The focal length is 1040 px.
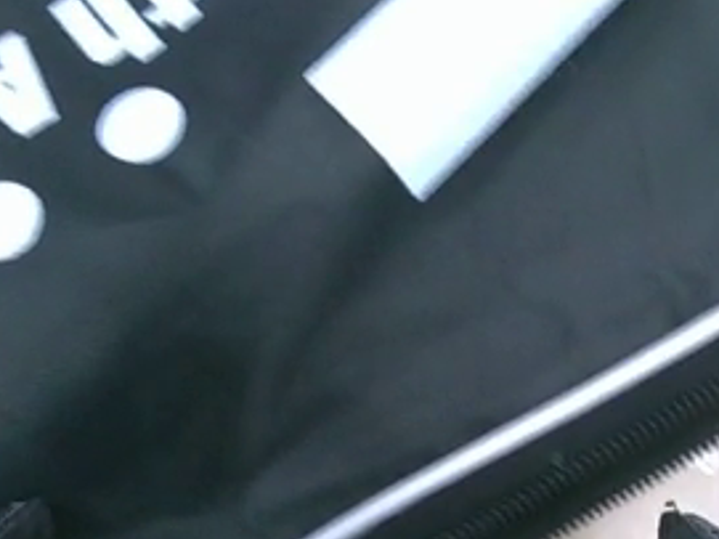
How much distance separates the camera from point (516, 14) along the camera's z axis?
0.583 feet

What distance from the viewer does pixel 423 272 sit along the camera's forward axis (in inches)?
6.61

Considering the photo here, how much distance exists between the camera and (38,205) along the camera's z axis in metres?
0.169

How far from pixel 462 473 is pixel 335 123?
0.198 ft

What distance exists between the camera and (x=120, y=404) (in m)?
0.160

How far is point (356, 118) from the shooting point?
0.565 feet

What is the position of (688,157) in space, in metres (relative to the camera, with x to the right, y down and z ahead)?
(0.055, -0.019, 0.173)

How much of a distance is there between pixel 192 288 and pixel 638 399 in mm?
73

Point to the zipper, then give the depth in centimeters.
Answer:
(603, 492), 16.0 centimeters

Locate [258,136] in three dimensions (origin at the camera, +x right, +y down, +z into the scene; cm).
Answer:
(-1.6, -2.1, 17.1)

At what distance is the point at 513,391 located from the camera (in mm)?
163

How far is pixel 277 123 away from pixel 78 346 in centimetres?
4.8

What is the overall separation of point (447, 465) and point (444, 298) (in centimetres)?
2.7

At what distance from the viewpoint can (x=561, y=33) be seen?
0.177 meters

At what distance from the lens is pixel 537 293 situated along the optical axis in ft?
0.549
